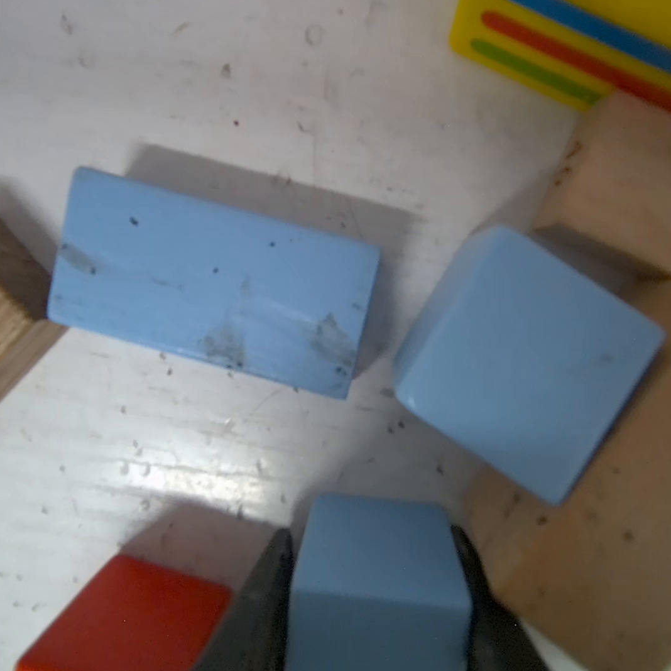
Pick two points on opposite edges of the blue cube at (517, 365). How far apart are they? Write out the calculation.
Real size ≈ 3.0 cm
Opposite edges: (464, 447), (578, 272)
Size in the image = √((578 − 464)² + (447 − 272)²) = 209 px
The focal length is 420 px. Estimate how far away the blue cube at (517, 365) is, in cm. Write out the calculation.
Depth = focal length × real size ÷ size in the image = 420 × 3.0 ÷ 209 = 6.0 cm
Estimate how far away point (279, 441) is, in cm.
9.7
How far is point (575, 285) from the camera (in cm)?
6.3
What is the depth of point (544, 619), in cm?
6.7
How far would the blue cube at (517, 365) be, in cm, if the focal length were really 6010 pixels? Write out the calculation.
Depth = focal length × real size ÷ size in the image = 6010 × 3.0 ÷ 209 = 86.3 cm
